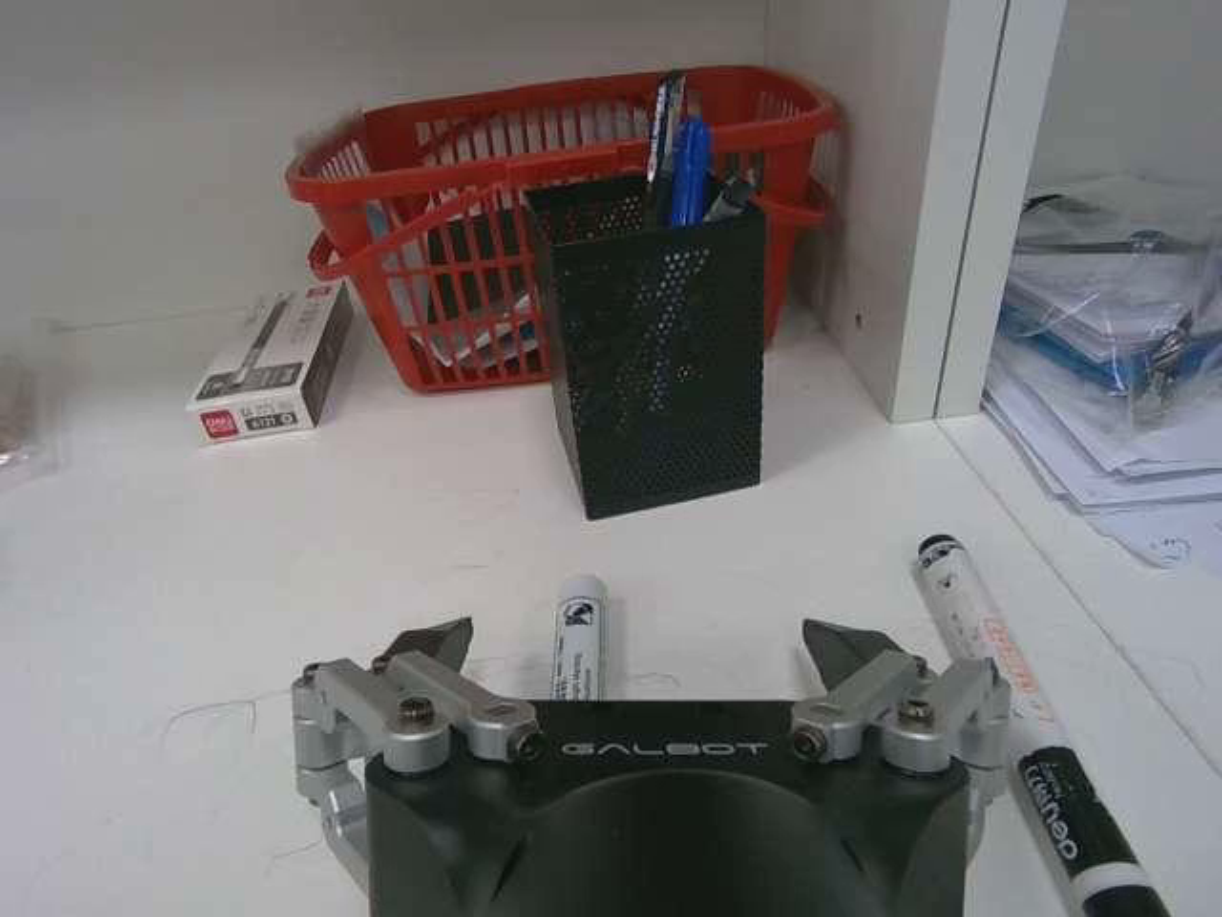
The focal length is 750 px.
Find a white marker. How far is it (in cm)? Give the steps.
Pixel: (575, 637)
Endpoints: (555, 636), (608, 640)
Apparent size = √((608 - 555)² + (640 - 636)²) = 53 px
Physical size ≈ 1.7 cm
Depth = focal length × physical size / apparent size = 750 × 1.7 / 53 = 24.1 cm
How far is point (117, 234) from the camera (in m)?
0.48
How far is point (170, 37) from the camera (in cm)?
42.4
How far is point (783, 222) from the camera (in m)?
0.33
